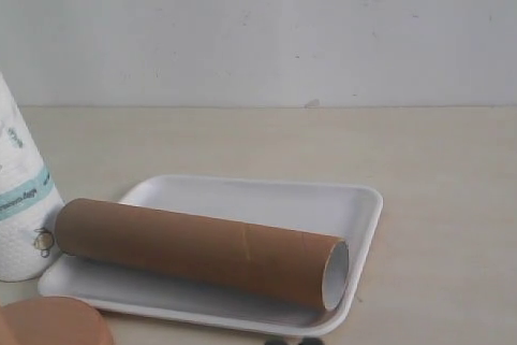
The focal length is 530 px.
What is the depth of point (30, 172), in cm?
44.8
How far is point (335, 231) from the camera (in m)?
0.468
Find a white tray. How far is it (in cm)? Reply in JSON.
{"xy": [340, 210], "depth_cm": 49.3}
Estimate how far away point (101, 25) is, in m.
0.735
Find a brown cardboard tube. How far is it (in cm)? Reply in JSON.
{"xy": [300, 268], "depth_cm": 35.3}
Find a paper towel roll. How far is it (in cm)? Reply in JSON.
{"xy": [10, 203], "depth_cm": 44.0}
